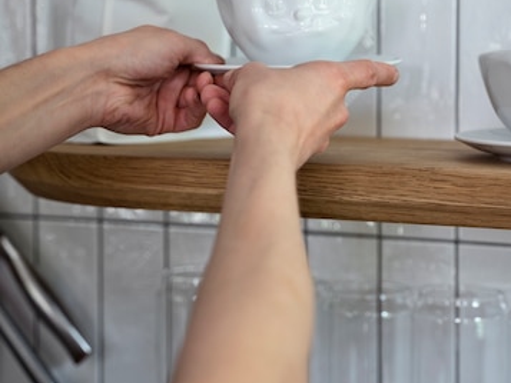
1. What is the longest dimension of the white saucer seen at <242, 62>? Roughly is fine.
Around 150 mm
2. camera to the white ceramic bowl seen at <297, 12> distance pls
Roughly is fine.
Around 1096 mm
